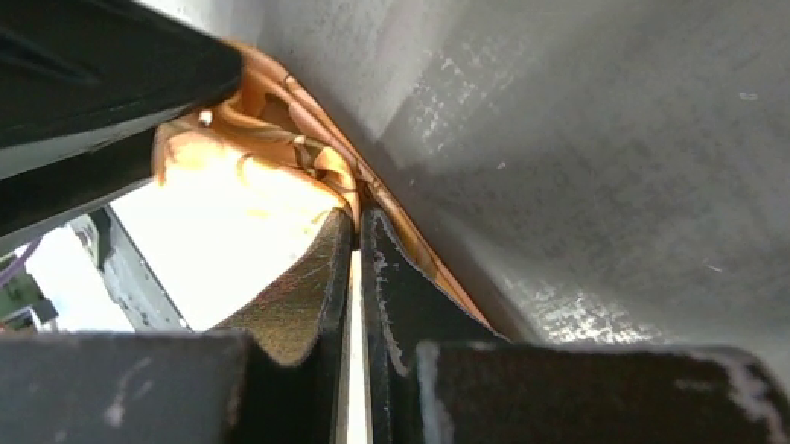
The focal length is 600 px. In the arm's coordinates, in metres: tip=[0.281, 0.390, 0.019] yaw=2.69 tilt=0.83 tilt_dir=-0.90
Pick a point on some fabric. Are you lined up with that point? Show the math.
Fabric: at (271, 126)
Where the gripper would land if lowered vertically: (374, 210)
Gap right in the image ≈ -0.023 m
Gap up in the image ≈ 0.020 m
Image right, in the arm's axes = (cos(yaw), sin(yaw)) = (cos(2.69), sin(2.69)) = (-0.900, 0.436)
Image up, in the arm's axes = (-sin(yaw), cos(yaw)) = (-0.436, -0.900)
Move = gap right × image right + gap up × image up = -0.023 × (-0.900, 0.436) + 0.020 × (-0.436, -0.900) = (0.012, -0.028) m
New position = tip + move = (0.281, 0.390) + (0.012, -0.028) = (0.293, 0.362) m
Distance to move = √(0.012² + (-0.028)²) = 0.030 m
Lined up (within 0.02 m)? 0.030 ≥ 0.02, so no
